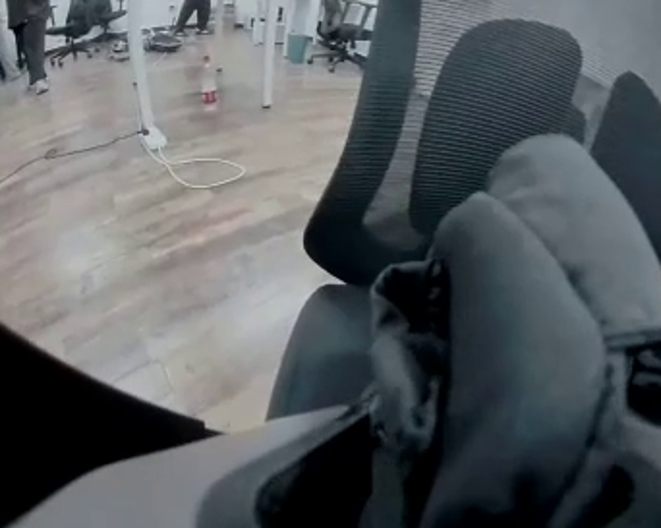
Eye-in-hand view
Tell me the distance from the viewpoint to the surface at (172, 250).
[a] 192.1 cm [b] 96.1 cm
b
Tell me the distance from the viewpoint to the surface at (285, 312).
[a] 82.2 cm [b] 44.4 cm
a
Tell me the distance from the viewpoint to the surface at (205, 138).
[a] 372.6 cm [b] 150.4 cm [c] 236.8 cm
b
Tell me the distance from the viewpoint to the surface at (654, 70).
[a] 7.9 cm [b] 53.7 cm [c] 28.3 cm [d] 14.9 cm
d
Tell me the distance from the viewpoint to the surface at (648, 136).
[a] 50.6 cm [b] 29.9 cm [c] 17.6 cm
c
Tell me the distance from the viewpoint to the surface at (178, 192).
[a] 68.5 cm [b] 117.0 cm [c] 341.2 cm [d] 199.8 cm
b
Distance of the surface at (646, 31) from the lens?
[a] 13.8 cm [b] 7.6 cm
a
Could you tell me how far apart the surface at (178, 192) and the surface at (285, 312) really are?
[a] 71.9 cm [b] 114.2 cm
a
